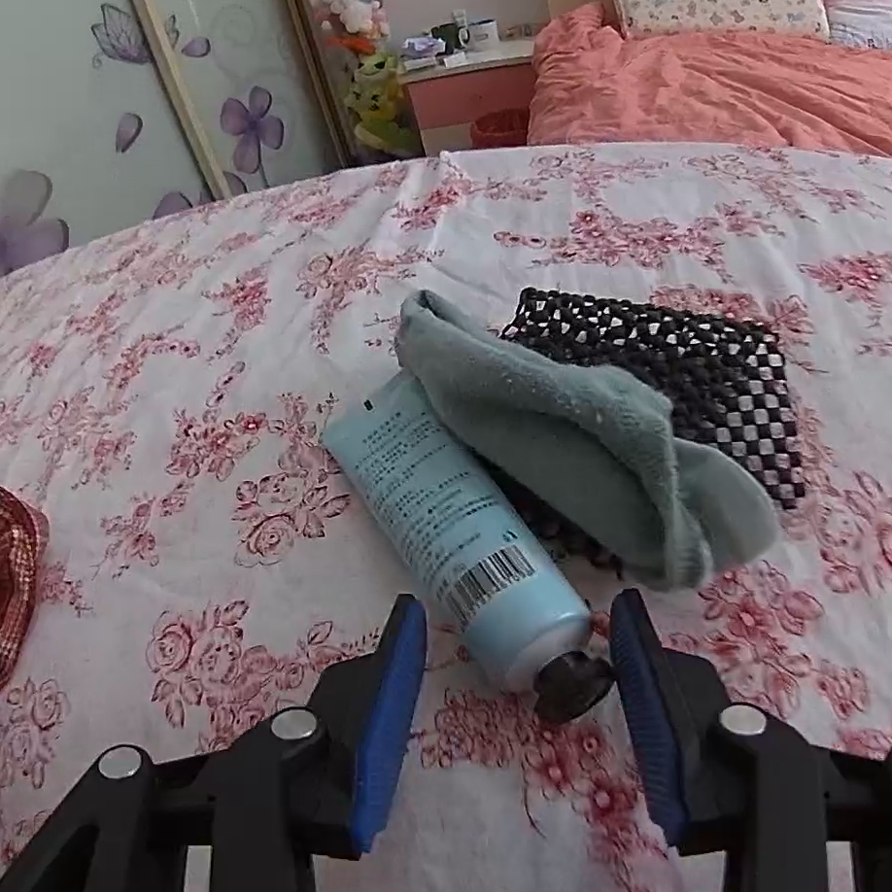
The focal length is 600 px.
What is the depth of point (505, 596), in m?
0.117
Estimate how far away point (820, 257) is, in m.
0.208
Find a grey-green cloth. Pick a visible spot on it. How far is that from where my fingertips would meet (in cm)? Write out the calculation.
Where the fingertips would meet: at (524, 626), depth ≈ 12.9 cm
Grey-green cloth: at (590, 438), depth ≈ 13.2 cm
Forward = object depth - fingertip depth = 13.2 - 12.9 = 0.3 cm
Right of the fingertips ≈ 1.4 cm
Down from the fingertips ≈ -4.1 cm
Total distance = √(forward² + right² + down²) = √(0.3² + 1.4² + (-4.1)²) = 4.3 cm
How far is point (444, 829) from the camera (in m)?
0.107
